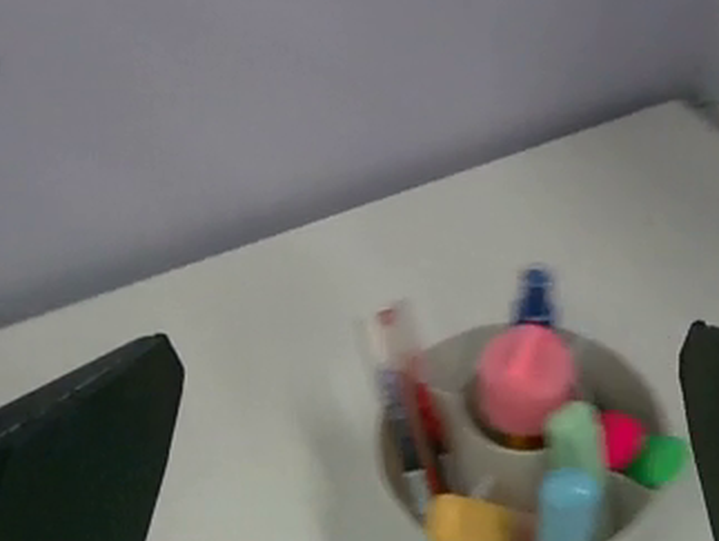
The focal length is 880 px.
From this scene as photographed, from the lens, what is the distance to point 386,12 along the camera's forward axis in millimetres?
631

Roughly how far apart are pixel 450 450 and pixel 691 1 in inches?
20.21

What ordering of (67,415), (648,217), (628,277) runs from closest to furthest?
(67,415)
(628,277)
(648,217)

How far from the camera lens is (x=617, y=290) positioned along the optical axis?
0.612 m

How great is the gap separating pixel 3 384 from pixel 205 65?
249 millimetres

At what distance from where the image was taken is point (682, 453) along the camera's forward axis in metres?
0.375

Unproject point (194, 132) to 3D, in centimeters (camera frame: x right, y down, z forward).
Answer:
(-11.5, -9.8, 63.5)

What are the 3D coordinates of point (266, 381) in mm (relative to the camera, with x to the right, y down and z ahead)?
(-59, 72, 586)

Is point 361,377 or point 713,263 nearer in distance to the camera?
point 361,377

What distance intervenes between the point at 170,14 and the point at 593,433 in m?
0.383

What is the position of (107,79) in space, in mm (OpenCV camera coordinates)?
(-162, -125, 588)

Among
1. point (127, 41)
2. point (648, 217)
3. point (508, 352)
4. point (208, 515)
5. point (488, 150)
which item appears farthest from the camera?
point (488, 150)

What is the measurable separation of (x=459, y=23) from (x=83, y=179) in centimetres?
29.5

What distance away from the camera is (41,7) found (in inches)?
21.46

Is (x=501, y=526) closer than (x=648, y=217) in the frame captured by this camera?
Yes

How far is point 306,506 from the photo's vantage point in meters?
0.517

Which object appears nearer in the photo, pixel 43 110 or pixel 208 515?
pixel 208 515

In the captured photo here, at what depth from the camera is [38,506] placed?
0.106m

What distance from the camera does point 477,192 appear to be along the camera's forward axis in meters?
0.705

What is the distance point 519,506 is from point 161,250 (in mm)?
385

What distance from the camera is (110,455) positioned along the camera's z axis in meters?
0.126

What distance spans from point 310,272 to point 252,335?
68 mm

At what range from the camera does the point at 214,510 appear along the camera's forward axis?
1.712ft
